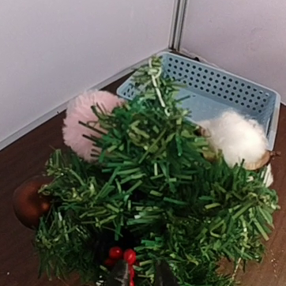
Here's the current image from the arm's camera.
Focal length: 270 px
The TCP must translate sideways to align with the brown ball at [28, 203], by 0.093 m to the left.
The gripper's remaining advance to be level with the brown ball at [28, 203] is 0.096 m.
